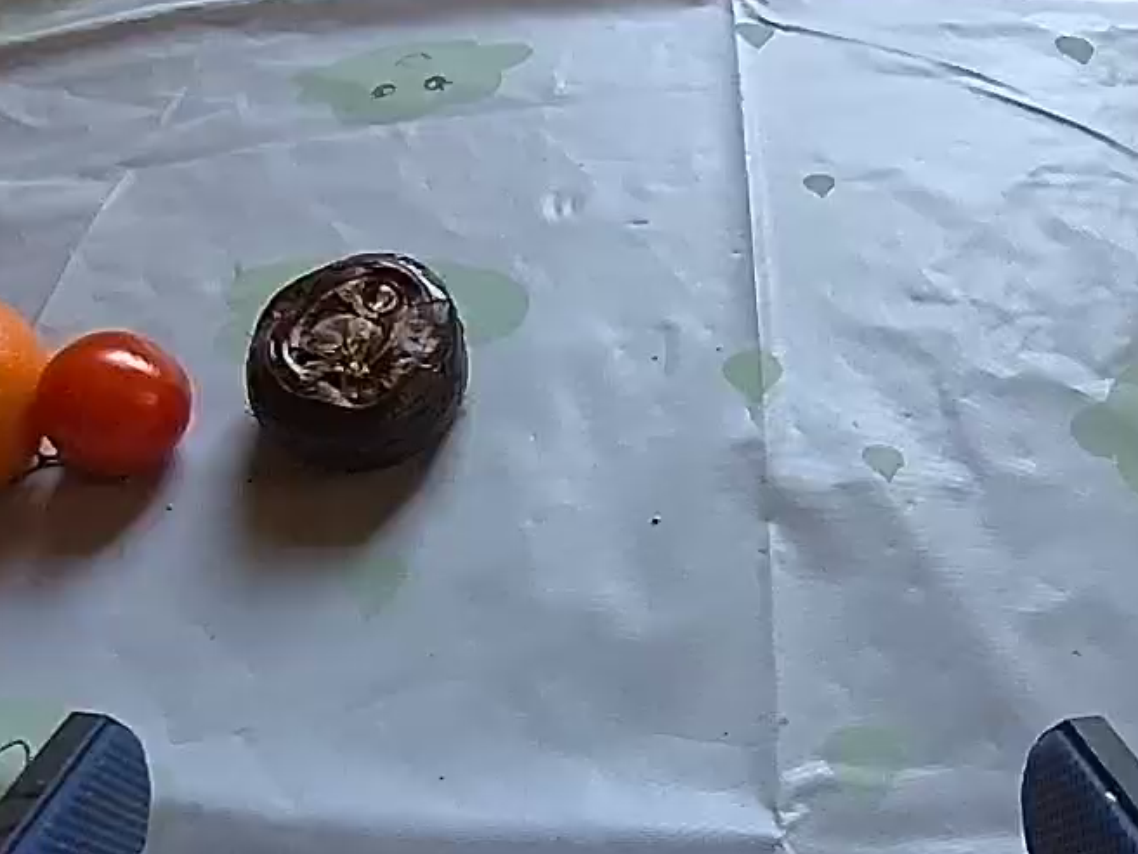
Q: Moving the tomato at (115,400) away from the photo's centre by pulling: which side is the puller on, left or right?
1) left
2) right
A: 1) left
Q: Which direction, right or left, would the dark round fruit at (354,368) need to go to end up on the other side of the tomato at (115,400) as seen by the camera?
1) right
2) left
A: 2) left
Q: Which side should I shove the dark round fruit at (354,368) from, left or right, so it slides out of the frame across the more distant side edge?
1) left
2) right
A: 1) left
